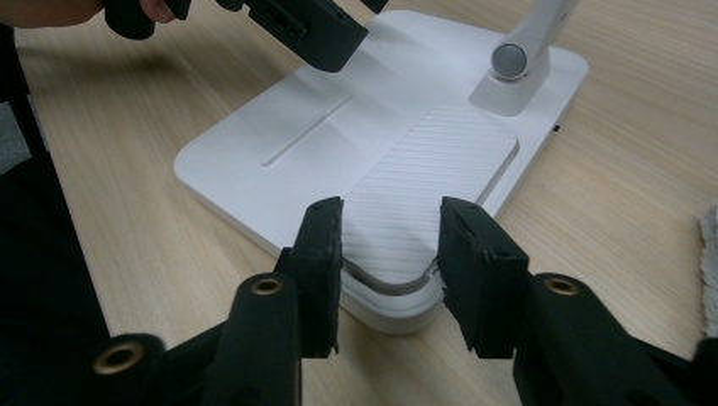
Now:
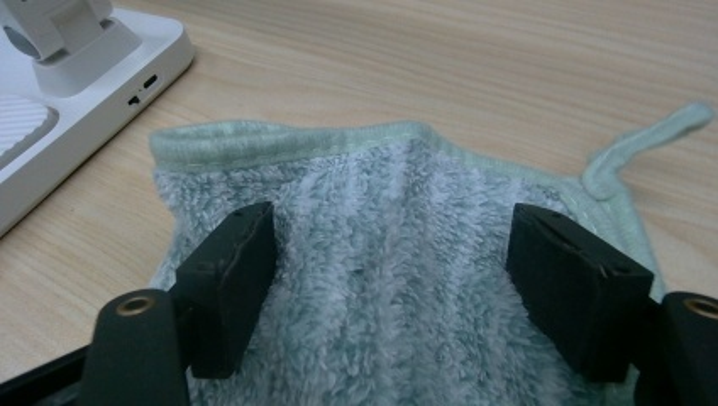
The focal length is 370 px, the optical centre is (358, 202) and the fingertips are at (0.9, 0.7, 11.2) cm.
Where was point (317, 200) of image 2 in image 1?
out of view
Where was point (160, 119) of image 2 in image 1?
[579, 138]
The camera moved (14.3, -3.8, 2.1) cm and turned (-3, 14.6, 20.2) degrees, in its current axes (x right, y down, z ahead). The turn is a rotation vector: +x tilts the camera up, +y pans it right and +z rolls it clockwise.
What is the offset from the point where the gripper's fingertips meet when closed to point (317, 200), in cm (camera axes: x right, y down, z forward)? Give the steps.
In image 1: out of view, so can't triangulate
Estimated depth ≈ 11.9 cm
Right of the camera = (x - centre x) * depth / focal length = (317 - 358) * 11.9 / 370 = -1.3 cm
Down from the camera = (y - centre y) * depth / focal length = (200 - 202) * 11.9 / 370 = -0.1 cm
From the fingertips = (right, down, depth) - fingertips = (-1.3, -0.1, 11.9) - (0.9, 0.7, 11.2) = (-2.2, -0.8, 0.7) cm
Is that point where the fingertips would close? maybe
